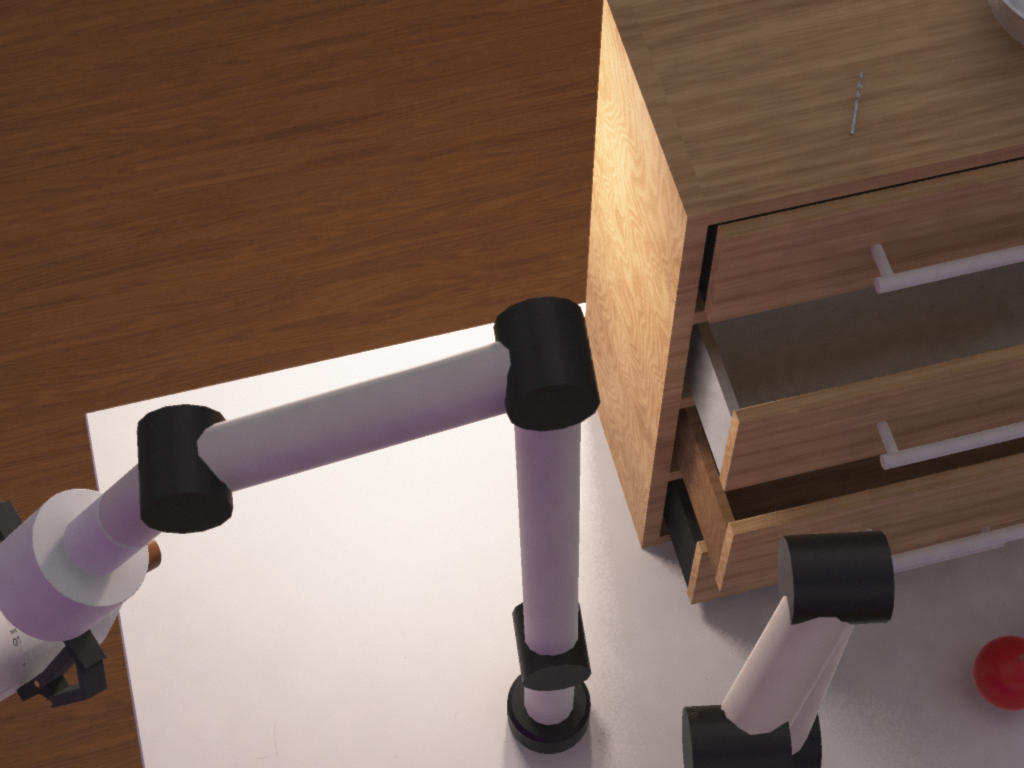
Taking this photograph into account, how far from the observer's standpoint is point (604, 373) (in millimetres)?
1639

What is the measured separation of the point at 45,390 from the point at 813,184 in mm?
1812

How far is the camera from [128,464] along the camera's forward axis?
5.563 ft

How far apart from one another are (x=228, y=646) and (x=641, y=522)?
37.6cm

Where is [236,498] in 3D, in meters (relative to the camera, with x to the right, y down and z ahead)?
(-0.250, 0.104, 1.678)

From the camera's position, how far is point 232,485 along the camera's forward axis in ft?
3.51

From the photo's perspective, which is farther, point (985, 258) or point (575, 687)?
point (575, 687)

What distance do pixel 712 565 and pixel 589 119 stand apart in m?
1.60

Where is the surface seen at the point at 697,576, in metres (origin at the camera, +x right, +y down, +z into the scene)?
(0.156, 0.162, 1.554)

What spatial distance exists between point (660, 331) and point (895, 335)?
0.21 metres

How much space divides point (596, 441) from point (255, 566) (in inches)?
13.02

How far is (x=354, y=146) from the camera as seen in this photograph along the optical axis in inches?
118.43

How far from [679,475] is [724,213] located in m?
0.38

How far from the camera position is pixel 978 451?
1538mm

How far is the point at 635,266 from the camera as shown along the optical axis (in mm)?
1402

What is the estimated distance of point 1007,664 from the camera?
1536mm

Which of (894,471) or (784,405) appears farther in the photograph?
(894,471)

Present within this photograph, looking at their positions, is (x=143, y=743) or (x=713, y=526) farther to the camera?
(x=143, y=743)

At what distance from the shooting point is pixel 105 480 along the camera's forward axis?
5.536 ft

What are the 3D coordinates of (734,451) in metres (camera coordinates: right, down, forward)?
(0.160, 0.048, 1.326)

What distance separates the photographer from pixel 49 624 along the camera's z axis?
1.17 metres

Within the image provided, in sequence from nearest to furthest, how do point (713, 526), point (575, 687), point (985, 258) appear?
point (985, 258), point (713, 526), point (575, 687)

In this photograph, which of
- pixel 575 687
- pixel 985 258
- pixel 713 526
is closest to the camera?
pixel 985 258
